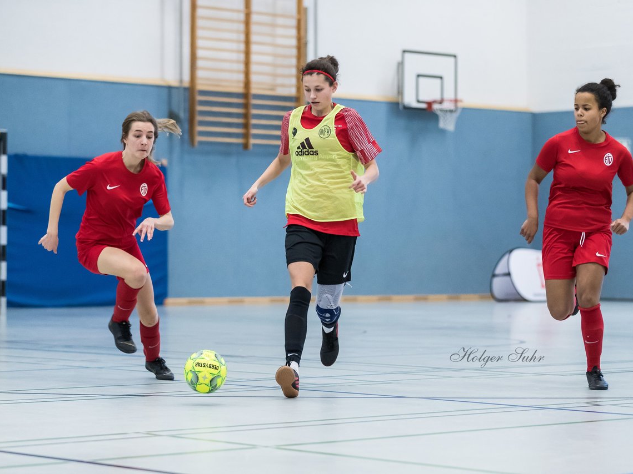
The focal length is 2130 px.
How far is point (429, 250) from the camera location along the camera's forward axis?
1514 inches

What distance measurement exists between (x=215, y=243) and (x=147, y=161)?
2143 cm

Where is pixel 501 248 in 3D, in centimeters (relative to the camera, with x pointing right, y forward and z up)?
(349, 4012, -21)

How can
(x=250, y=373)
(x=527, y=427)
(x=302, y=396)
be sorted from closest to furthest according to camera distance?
1. (x=527, y=427)
2. (x=302, y=396)
3. (x=250, y=373)

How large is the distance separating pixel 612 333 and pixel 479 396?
10.3 metres

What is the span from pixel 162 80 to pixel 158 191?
20.3 metres

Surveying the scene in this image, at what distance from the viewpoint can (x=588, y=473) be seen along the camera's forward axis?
6.33 metres

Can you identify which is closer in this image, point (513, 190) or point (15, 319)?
point (15, 319)

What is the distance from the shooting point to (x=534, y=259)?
121ft

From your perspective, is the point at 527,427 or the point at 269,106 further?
the point at 269,106

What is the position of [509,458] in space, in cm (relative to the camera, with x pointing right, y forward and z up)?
(63, 689, -72)

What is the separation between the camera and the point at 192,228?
33.5 m

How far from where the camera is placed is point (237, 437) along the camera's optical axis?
7809 millimetres

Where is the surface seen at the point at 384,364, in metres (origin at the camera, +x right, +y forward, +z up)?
(0.46, 14.19, -0.85)

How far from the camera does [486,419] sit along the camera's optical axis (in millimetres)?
8773

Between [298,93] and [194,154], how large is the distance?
2.18 meters

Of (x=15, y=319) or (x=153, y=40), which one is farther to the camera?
(x=153, y=40)

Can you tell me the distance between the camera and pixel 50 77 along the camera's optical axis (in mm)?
30910

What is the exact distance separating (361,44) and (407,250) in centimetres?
396

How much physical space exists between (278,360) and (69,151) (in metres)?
17.1

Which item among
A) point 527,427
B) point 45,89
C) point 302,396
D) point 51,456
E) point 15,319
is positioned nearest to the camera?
point 51,456

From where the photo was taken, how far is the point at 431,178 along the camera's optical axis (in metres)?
38.3

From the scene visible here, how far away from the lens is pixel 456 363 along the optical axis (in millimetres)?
14257
